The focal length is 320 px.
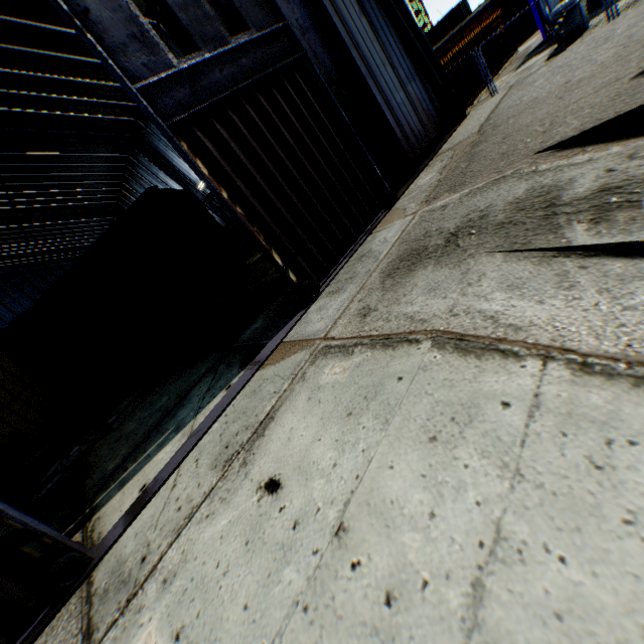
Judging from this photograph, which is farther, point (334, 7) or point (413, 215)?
point (334, 7)

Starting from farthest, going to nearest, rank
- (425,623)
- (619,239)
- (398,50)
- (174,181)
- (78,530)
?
(174,181) → (398,50) → (78,530) → (619,239) → (425,623)

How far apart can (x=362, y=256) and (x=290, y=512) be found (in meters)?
5.83

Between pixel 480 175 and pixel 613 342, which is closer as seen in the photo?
pixel 613 342

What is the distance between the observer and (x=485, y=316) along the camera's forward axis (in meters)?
3.62

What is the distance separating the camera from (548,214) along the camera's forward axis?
4.37 meters

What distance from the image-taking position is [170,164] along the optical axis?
74.1 ft

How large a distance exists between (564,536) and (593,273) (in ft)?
8.93

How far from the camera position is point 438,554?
2256 mm

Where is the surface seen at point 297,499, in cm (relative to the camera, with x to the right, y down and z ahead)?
(-24, 174, 315)

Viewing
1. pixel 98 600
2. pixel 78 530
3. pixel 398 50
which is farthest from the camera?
pixel 398 50

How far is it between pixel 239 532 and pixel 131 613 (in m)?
1.52

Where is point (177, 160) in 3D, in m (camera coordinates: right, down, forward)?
(-9.83, -11.00, 21.92)

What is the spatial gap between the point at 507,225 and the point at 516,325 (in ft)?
6.53

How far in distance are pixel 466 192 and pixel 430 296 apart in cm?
338

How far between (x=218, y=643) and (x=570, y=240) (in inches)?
208

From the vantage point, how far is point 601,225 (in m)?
3.77

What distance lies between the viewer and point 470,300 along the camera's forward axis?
388 centimetres

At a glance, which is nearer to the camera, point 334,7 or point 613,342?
point 613,342

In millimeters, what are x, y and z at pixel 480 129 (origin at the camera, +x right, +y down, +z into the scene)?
(4776, -5807, 9703)

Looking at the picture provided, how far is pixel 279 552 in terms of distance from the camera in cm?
282

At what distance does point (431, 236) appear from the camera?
5.93 m

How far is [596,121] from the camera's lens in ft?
17.2
